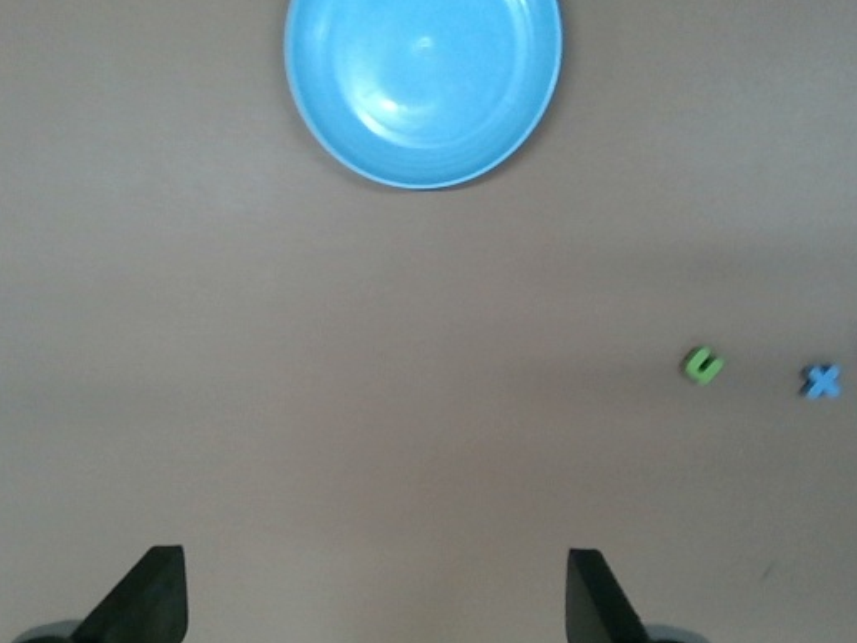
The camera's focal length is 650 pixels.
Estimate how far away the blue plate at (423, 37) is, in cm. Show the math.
Real size: about 19.8 cm
Opposite edges: (287, 60), (559, 60)
Size in the image = 559 - 287 = 272 px
Distance = focal length * real size / size in the image = 650 * 19.8 / 272 = 47.3 cm
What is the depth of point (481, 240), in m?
0.513
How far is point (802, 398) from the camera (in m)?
0.519
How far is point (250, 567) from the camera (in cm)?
59.0
